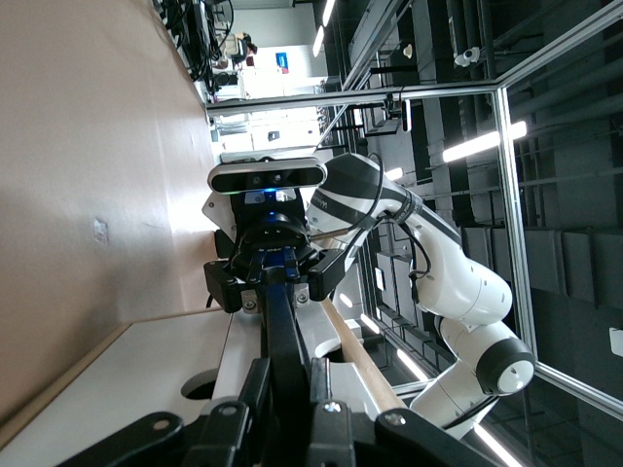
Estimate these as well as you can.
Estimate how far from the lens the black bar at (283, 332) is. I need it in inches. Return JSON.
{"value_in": 7.1}

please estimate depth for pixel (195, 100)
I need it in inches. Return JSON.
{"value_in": 45.8}

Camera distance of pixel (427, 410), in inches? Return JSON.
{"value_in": 27.3}

